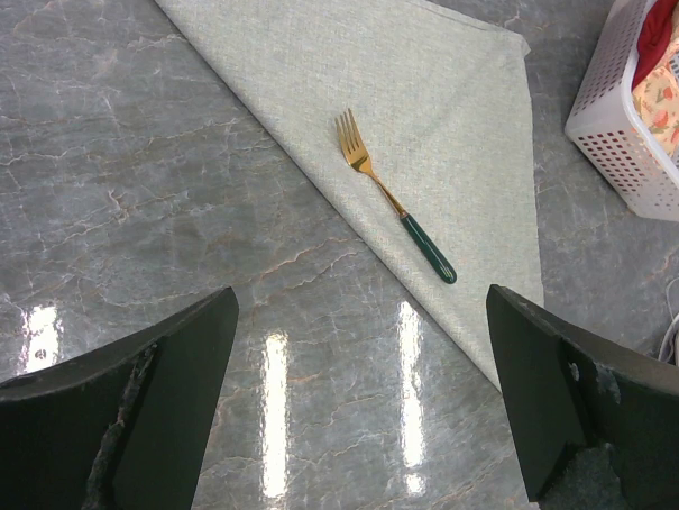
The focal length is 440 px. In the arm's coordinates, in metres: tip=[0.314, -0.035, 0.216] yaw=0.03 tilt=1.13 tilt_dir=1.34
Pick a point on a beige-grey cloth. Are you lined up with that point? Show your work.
Beige-grey cloth: pixel (308, 44)
Going straight down, the gripper lands at: (229, 310)
Gap right in the image ~ 0.052 m
Gap up in the image ~ 0.231 m
Image right, in the arm's axes = (cos(yaw), sin(yaw)) = (cos(0.03), sin(0.03)) = (1.000, 0.030)
Image up, in the arm's axes = (-sin(yaw), cos(yaw)) = (-0.030, 1.000)
Move = gap right * image right + gap up * image up = 0.052 * (1.000, 0.030) + 0.231 * (-0.030, 1.000) = (0.045, 0.233) m
Target = tip + move = (0.314, -0.035) + (0.045, 0.233) = (0.359, 0.198) m
Length of the move = sqrt(0.045**2 + 0.233**2) = 0.237 m
Lined up (within 0.02 m)? 0.237 >= 0.02, so no
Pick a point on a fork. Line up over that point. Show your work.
Fork: pixel (355, 151)
Going straight down, the gripper lands at: (229, 310)
Gap right in the image ~ 0.099 m
Gap up in the image ~ 0.140 m
Image right, in the arm's axes = (cos(yaw), sin(yaw)) = (cos(0.03), sin(0.03)) = (1.000, 0.030)
Image up, in the arm's axes = (-sin(yaw), cos(yaw)) = (-0.030, 1.000)
Move = gap right * image right + gap up * image up = 0.099 * (1.000, 0.030) + 0.140 * (-0.030, 1.000) = (0.095, 0.143) m
Target = tip + move = (0.314, -0.035) + (0.095, 0.143) = (0.409, 0.108) m
Length of the move = sqrt(0.095**2 + 0.143**2) = 0.172 m
Already lined up (within 0.02 m)? 0.172 >= 0.02, so no
